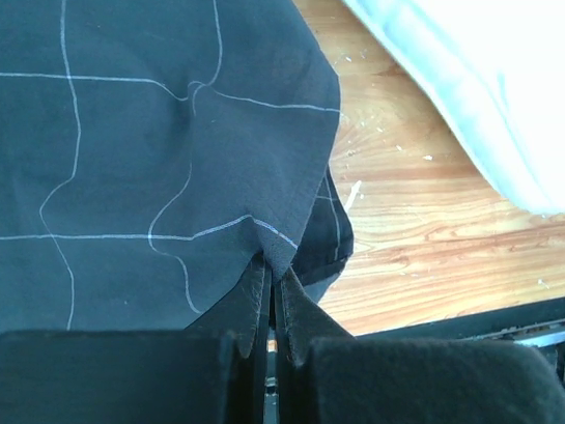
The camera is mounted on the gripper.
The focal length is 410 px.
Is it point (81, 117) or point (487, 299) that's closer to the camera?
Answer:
Point (81, 117)
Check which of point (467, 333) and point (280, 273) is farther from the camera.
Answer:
Point (467, 333)
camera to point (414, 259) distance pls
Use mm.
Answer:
325 millimetres
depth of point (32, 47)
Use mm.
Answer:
223 millimetres
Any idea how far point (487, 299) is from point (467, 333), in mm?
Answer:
37 millimetres
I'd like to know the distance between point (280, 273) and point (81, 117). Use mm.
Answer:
175 millimetres
